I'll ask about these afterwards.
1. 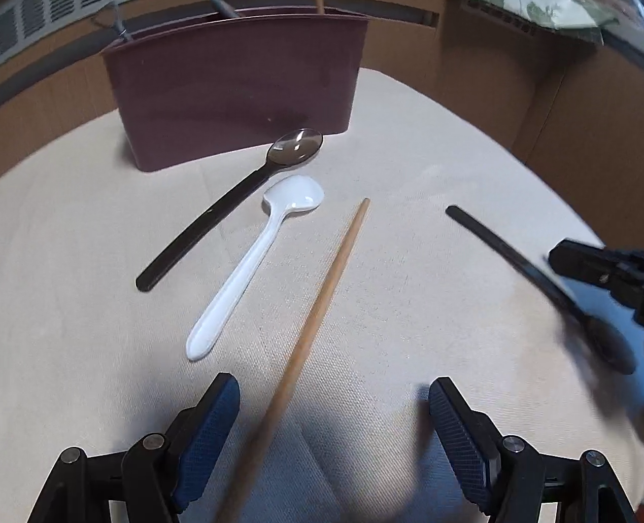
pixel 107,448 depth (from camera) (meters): 0.090
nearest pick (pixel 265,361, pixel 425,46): pixel 265,361
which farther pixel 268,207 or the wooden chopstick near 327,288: pixel 268,207
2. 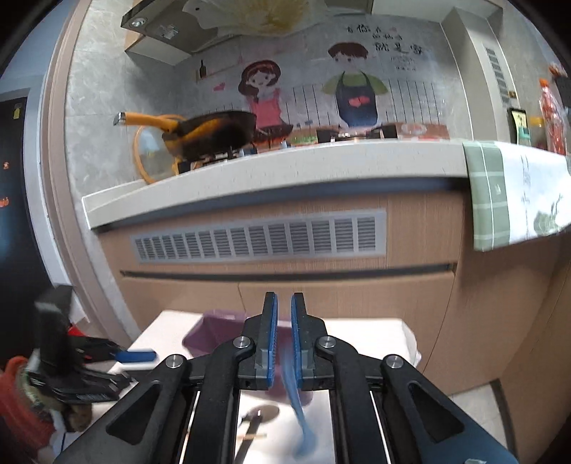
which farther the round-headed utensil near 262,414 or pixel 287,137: pixel 287,137
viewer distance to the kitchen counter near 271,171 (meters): 0.317
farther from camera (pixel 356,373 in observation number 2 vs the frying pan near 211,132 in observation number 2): frying pan near 211,132 in observation number 2
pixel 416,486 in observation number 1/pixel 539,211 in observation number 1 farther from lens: pixel 539,211 in observation number 1
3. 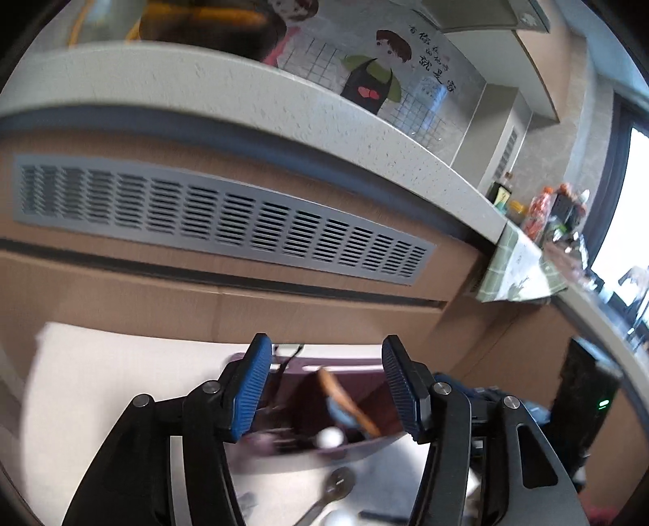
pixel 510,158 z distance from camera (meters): 0.815
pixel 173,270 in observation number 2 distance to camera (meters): 0.475
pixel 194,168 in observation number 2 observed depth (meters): 0.620
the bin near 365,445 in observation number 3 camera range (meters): 0.177
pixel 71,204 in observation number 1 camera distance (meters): 0.185
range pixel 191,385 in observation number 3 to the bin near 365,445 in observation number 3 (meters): 0.207
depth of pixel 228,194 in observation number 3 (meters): 0.216
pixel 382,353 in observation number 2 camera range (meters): 0.312
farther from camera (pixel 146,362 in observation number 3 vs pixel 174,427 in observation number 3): pixel 146,362 in observation number 3
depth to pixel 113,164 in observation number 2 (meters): 0.571
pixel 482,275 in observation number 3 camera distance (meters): 0.490
